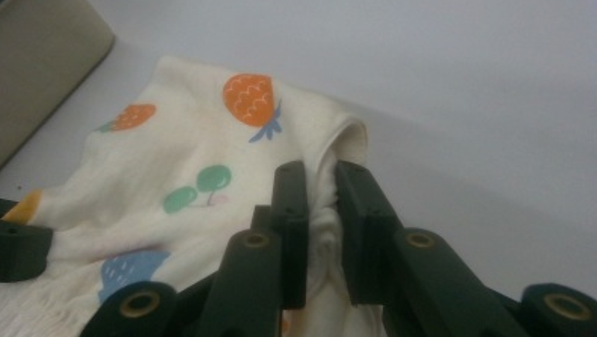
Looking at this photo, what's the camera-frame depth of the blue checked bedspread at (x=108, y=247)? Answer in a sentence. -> I can't see the blue checked bedspread here.
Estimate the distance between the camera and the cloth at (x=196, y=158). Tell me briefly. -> 126 mm or so.
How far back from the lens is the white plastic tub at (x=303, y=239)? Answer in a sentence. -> I can't see the white plastic tub here.
